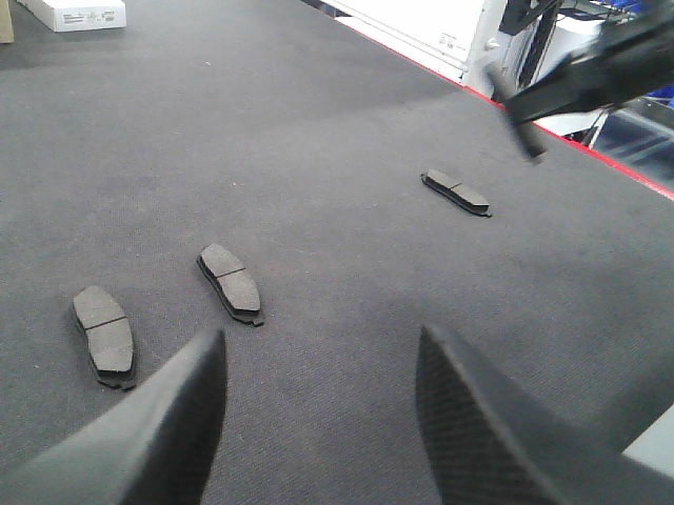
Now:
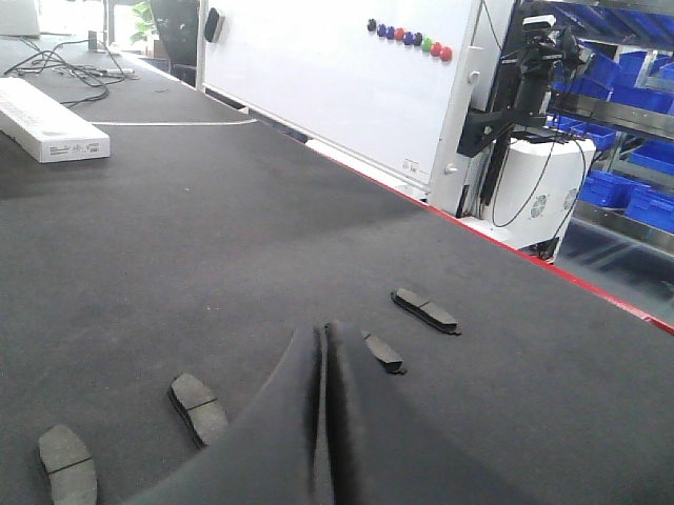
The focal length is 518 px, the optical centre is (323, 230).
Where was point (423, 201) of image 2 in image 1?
[459, 81]
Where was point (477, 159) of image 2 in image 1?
[519, 38]
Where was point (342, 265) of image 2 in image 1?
[371, 145]
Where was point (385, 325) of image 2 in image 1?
[414, 205]
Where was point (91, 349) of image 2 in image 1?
[119, 218]
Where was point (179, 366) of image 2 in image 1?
[207, 237]
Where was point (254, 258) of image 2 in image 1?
[279, 135]
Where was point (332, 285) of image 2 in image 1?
[360, 165]
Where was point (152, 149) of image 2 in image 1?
[170, 20]
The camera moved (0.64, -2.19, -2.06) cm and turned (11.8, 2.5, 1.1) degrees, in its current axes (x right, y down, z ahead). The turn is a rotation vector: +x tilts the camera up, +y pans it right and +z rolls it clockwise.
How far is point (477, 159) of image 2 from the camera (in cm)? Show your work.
Match in image 1: (519, 38)
Lens distortion: small
Corrected for the turn = (519, 38) rotated by (-11.8, -2.5, -1.1) degrees = (482, 151)
Disparity in y = 151 - 159 = -8 px, too small to triangulate
Depth by eye ≈ 183.6 cm
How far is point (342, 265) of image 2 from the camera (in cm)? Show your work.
Match in image 1: (371, 145)
Lens distortion: small
Corrected for the turn = (371, 145) rotated by (-11.8, -2.5, -1.1) degrees = (347, 252)
Disparity in y = 252 - 265 = -13 px
Pixels from centre = 252 - 230 = 22 px
Depth = (focal length × move down - pixels from centre × move ahead) / disparity = (518 × (-2.19) - 22 × (-2.06)) / (-13) = (-1134.42 - (-45.32)) / (-13) = -1089.1 / (-13) = 83.8 cm
